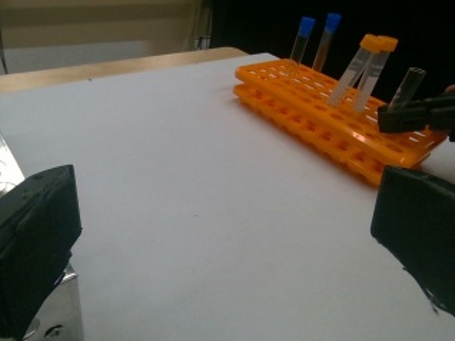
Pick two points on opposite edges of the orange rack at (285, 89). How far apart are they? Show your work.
Physical size ≈ 24.4 cm
Opposite edges: (236, 69), (417, 164)
Size in the image = √((417 − 236)² + (164 − 69)²) = 204 px
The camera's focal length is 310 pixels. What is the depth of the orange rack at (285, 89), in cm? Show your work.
Depth = focal length × physical size ÷ size in the image = 310 × 24.4 ÷ 204 = 37.1 cm
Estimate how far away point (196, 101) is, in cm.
44.2
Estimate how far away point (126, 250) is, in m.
0.233
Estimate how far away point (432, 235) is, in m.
0.073
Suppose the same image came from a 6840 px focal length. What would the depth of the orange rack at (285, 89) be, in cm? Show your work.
Depth = focal length × physical size ÷ size in the image = 6840 × 24.4 ÷ 204 = 818.1 cm
